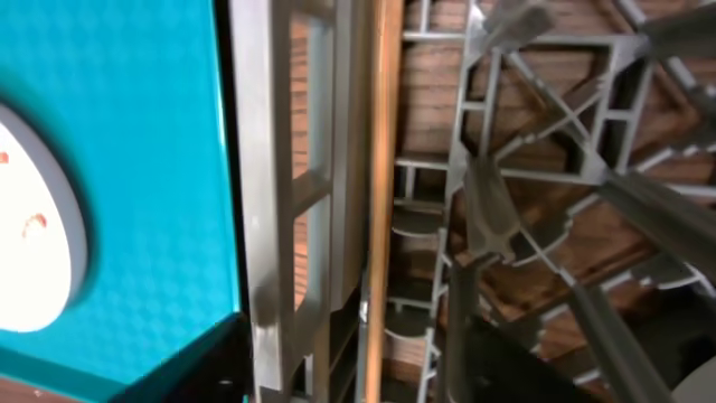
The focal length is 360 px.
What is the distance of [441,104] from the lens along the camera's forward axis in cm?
16.3

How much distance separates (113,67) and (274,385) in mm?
203

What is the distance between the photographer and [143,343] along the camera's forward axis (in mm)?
277

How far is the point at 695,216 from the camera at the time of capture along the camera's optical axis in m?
0.095

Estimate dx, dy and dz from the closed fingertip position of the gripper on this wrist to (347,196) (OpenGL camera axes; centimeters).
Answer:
(-0.2, 3.6, -3.7)

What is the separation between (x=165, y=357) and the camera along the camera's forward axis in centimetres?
27.5

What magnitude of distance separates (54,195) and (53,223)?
4.1 centimetres

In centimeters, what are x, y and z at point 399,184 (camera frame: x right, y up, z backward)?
(2.1, 0.7, -16.9)

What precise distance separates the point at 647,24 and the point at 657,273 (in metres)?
0.096

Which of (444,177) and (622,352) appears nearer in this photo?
(622,352)

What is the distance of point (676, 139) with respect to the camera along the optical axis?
0.140 m

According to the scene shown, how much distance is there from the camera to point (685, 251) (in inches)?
3.60

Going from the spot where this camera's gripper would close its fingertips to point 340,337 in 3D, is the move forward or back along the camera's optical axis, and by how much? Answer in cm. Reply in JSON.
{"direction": "forward", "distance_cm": 6.7}

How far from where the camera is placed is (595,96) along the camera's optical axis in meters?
0.134

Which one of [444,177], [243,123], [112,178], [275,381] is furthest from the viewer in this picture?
[112,178]

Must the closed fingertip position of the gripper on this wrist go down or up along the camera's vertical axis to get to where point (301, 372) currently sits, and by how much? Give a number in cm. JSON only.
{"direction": "down", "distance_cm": 2.8}

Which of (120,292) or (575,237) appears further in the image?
(120,292)

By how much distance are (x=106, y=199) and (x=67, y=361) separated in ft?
0.591

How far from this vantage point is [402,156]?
164mm

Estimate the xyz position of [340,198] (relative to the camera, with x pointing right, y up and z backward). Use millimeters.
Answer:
(-5, 0, -129)

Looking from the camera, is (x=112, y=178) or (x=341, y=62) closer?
(x=341, y=62)

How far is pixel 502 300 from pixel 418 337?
0.047 metres

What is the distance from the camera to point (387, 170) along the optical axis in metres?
0.153

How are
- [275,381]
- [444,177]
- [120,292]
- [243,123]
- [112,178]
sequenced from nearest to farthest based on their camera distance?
1. [243,123]
2. [275,381]
3. [444,177]
4. [112,178]
5. [120,292]

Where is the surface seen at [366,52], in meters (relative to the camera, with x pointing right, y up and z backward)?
(0.004, 0.054, -0.132)

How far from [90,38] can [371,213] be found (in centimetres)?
19.5

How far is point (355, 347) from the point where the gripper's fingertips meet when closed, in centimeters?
9.8
